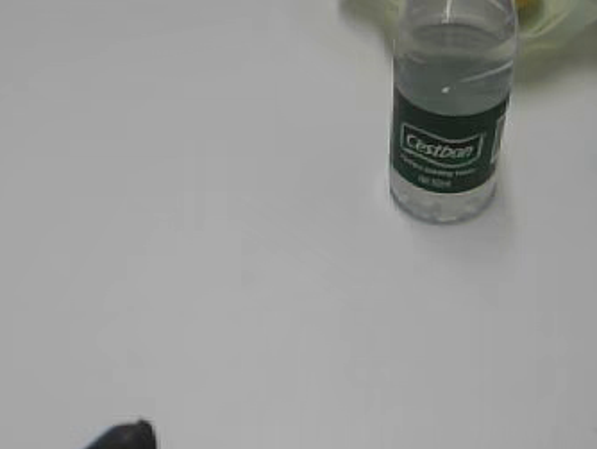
what is distance between pixel (8, 22) and pixel (385, 251)
A. 7.6 cm
B. 3.7 cm
C. 15.5 cm
D. 31.8 cm
Answer: D. 31.8 cm
Pixel (245, 349) or pixel (34, 20), farther from camera?
A. pixel (34, 20)
B. pixel (245, 349)
Answer: A. pixel (34, 20)
the depth at pixel (83, 385)?
A. 22.6 cm
B. 74.7 cm
C. 41.1 cm
D. 12.4 cm
Answer: C. 41.1 cm
Distance, pixel (34, 20) to pixel (83, 385)?
A. 92.0 cm
B. 17.1 cm
C. 30.0 cm
D. 52.5 cm
Answer: C. 30.0 cm
Need depth of pixel (385, 251) from the camera.
A. 21.3 cm
B. 9.8 cm
C. 46.0 cm
Answer: C. 46.0 cm
Which one is farther, camera-wise: pixel (8, 22) or pixel (233, 374)?
A. pixel (233, 374)
B. pixel (8, 22)
Answer: B. pixel (8, 22)
